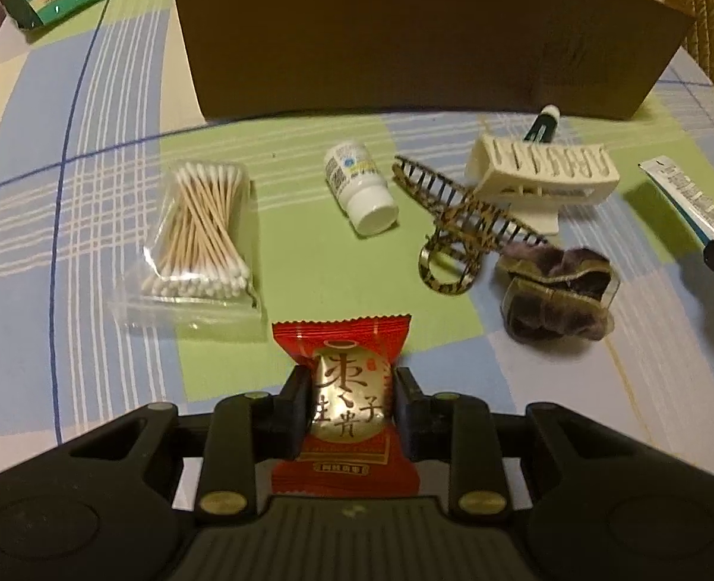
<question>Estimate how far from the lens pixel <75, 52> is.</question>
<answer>approximately 28.7 cm</answer>
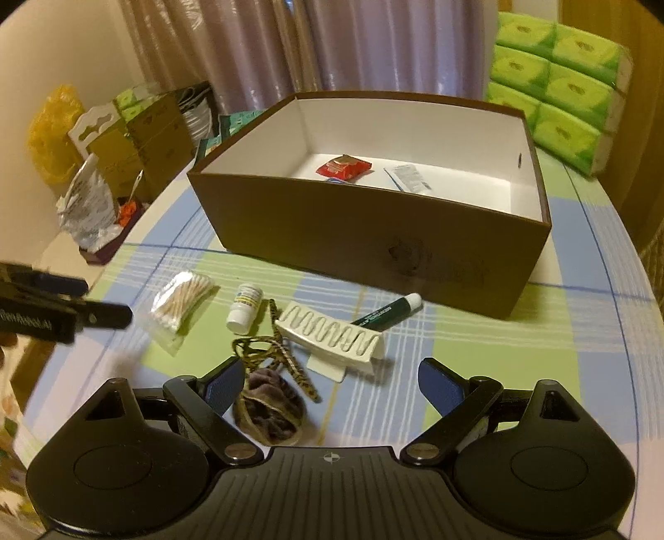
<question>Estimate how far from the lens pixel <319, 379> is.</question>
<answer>approximately 25.9 cm</answer>
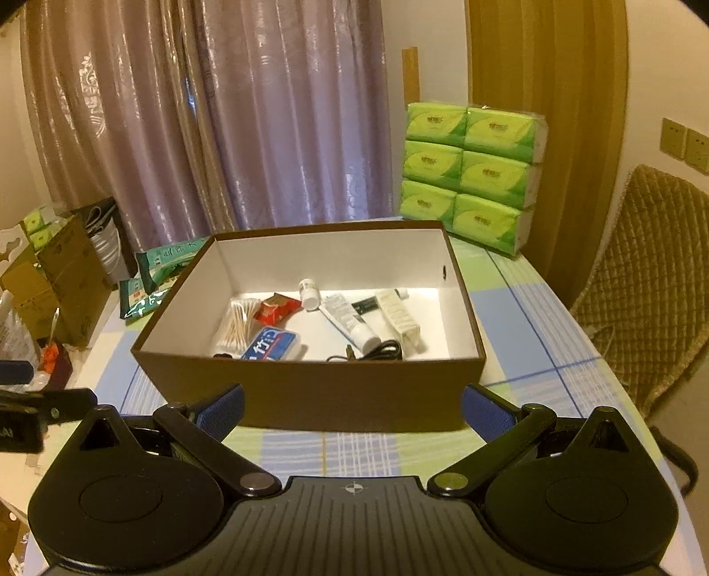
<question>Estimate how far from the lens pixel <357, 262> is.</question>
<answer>approximately 48.4 cm</answer>
